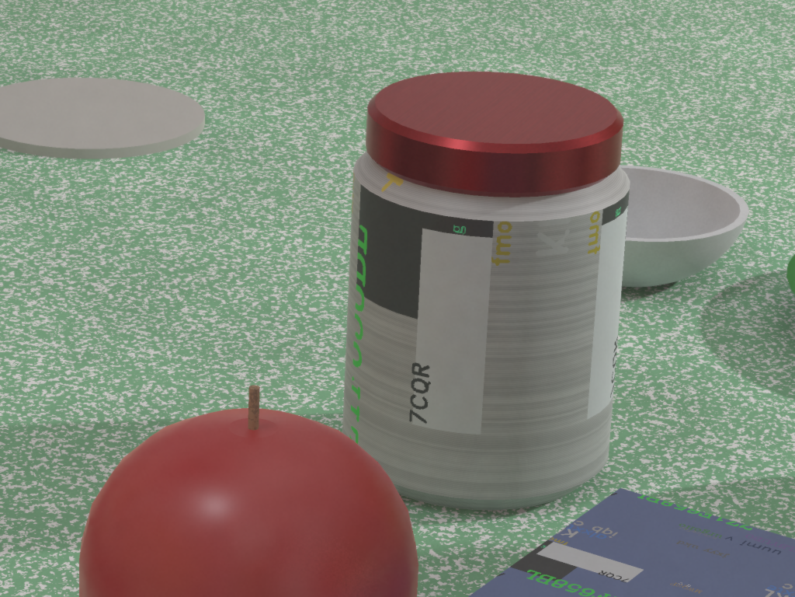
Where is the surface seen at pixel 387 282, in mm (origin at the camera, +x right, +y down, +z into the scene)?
(-3, -4, 775)

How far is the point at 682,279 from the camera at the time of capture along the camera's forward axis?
3.193 ft

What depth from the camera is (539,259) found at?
0.76 m

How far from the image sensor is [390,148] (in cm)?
76.8

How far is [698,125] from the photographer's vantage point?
1139 mm

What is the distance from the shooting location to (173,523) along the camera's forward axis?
0.64m

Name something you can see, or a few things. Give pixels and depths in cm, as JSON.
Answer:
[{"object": "coaster", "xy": [95, 118], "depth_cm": 109.9}]

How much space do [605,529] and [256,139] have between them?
0.42 meters

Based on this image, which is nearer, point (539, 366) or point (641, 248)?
point (539, 366)

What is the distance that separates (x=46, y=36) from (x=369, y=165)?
46.2 cm

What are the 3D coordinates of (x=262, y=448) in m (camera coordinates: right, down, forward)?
(-0.031, 0.034, 0.648)

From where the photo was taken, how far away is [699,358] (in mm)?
906

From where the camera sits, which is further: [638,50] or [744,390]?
[638,50]

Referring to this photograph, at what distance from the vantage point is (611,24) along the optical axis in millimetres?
1276

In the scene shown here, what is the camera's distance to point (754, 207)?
1047 mm

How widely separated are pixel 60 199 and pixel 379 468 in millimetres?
382

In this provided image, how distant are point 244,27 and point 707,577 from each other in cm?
60.6

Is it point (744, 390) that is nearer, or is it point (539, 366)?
point (539, 366)
